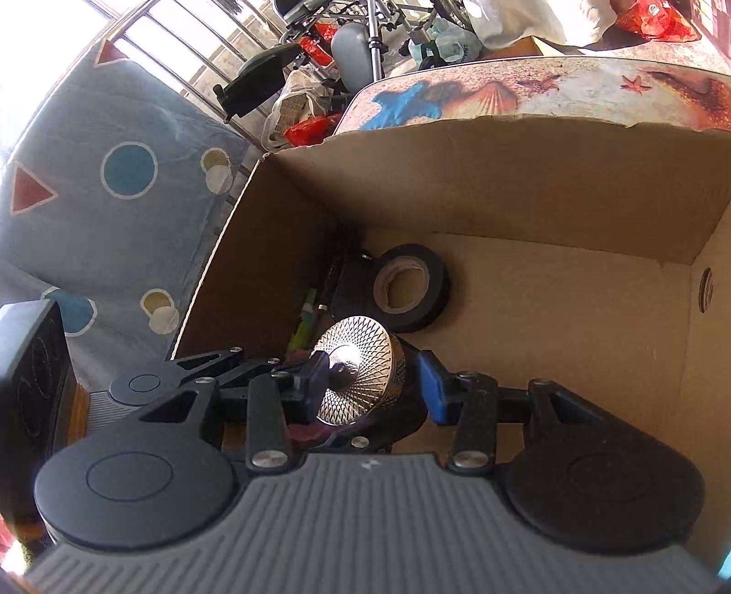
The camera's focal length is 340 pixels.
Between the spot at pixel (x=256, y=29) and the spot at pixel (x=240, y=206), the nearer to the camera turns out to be the spot at pixel (x=240, y=206).
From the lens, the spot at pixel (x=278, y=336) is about 29 centimeters away.
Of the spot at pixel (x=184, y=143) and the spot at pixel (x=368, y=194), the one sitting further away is the spot at pixel (x=184, y=143).
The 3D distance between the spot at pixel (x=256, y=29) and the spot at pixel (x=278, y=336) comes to 176 centimeters.
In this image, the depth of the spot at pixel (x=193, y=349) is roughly 23 centimeters.
